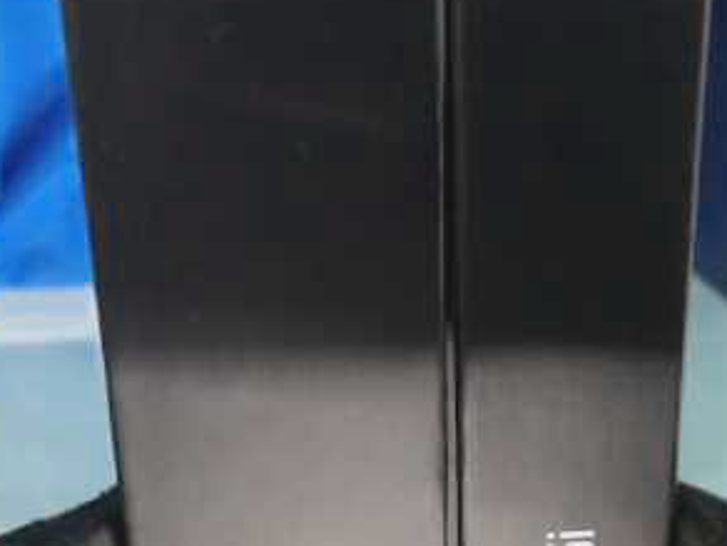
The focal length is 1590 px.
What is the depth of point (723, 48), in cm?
39.7
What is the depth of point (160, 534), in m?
0.153
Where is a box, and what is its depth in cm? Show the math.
Location: (392, 382)
Edge pixels: (118, 446), (673, 446)
Size in the image = 673 - 118 = 555 px
Actual size ≈ 5.3 cm
Depth = focal length · actual size / size in the image = 1590 · 5.3 / 555 = 15.2 cm
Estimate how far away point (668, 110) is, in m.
0.139
